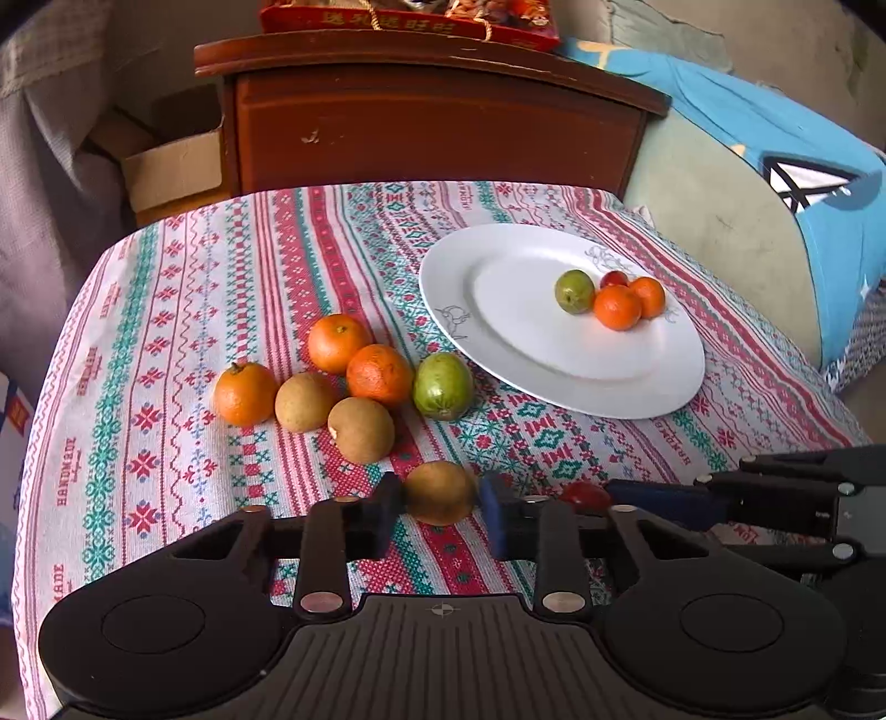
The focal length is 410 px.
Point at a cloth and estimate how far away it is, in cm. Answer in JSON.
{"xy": [133, 463], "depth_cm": 15.4}
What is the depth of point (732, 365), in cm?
26.5
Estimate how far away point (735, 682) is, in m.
0.04
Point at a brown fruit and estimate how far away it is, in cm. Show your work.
Location: (361, 426)
Edges: (347, 398), (378, 460)
Apparent span = √((378 - 347)² + (460 - 398)²) = 69 px
True span ≈ 2.9 cm
Depth = focal length · true span / apparent span = 410 · 2.9 / 69 = 17.2 cm
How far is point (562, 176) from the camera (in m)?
0.41
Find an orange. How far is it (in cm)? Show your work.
Location: (380, 373)
Edges: (348, 364), (411, 384)
Apparent span = √((411 - 348)² + (384 - 364)²) = 66 px
True span ≈ 3.1 cm
Depth = focal length · true span / apparent span = 410 · 3.1 / 66 = 19.3 cm
